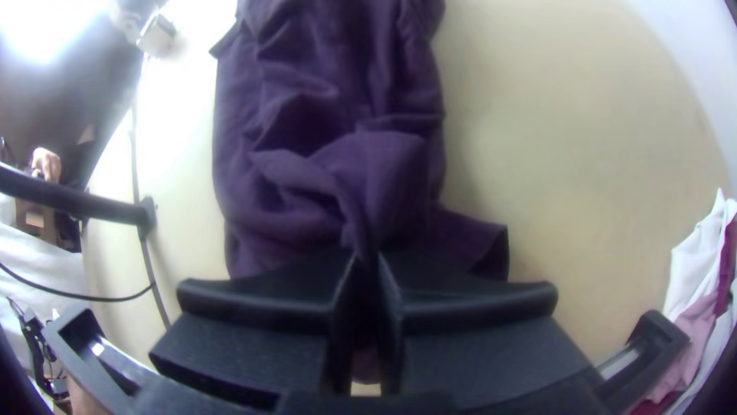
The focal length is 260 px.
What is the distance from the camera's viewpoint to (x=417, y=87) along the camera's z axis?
171 mm

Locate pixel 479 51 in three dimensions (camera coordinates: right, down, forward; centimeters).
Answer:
(9.8, -11.0, 20.1)

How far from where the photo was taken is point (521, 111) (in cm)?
18.1

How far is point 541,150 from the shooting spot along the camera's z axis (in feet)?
0.560

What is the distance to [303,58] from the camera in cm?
18.2

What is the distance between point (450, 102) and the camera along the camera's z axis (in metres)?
0.196

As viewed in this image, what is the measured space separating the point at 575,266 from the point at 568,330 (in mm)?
52

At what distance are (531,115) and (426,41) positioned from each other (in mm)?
101

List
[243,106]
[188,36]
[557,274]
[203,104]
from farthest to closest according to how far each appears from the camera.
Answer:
[188,36] → [203,104] → [243,106] → [557,274]

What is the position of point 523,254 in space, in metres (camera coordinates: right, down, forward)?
(0.108, 0.055, 0.157)

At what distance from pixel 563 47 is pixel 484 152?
0.154 metres

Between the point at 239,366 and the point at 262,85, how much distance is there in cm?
20.6

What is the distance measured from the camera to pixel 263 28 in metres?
0.186

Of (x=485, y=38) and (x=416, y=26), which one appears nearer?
(x=416, y=26)

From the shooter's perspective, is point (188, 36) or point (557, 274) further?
point (188, 36)

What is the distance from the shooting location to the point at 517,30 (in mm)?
199

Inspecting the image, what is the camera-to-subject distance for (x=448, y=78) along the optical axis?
20.1 centimetres

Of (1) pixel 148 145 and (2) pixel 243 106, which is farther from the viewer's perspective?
(1) pixel 148 145

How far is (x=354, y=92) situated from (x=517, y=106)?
13.0cm

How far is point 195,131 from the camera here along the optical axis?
0.255 m

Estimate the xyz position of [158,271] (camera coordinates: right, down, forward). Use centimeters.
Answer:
(-25.4, 11.5, 22.6)

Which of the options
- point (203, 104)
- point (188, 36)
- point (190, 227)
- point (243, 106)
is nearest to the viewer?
point (243, 106)

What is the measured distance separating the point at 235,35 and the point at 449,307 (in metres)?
0.289
